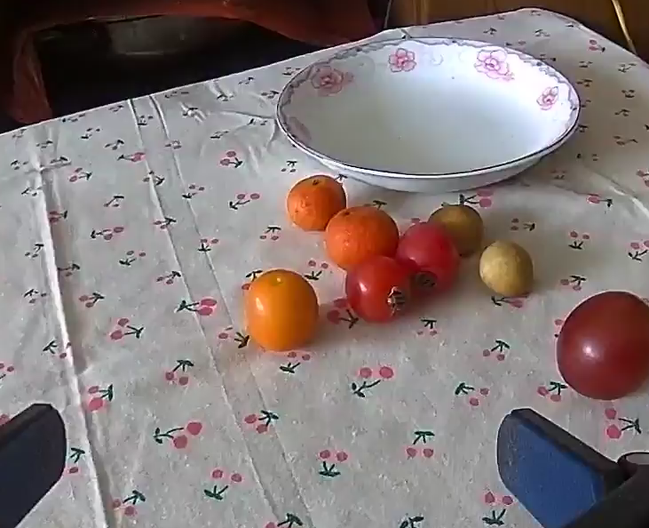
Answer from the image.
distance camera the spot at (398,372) around 26.1 centimeters
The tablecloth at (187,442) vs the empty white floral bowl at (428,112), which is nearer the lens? the tablecloth
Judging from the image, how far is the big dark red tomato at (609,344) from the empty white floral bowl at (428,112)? around 23.4 centimeters
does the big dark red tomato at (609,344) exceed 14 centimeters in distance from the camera yes
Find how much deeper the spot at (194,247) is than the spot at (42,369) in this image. around 6.4 centimeters
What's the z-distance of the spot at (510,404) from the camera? around 24.3 centimeters
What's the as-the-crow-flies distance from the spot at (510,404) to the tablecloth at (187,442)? around 12.3 centimeters
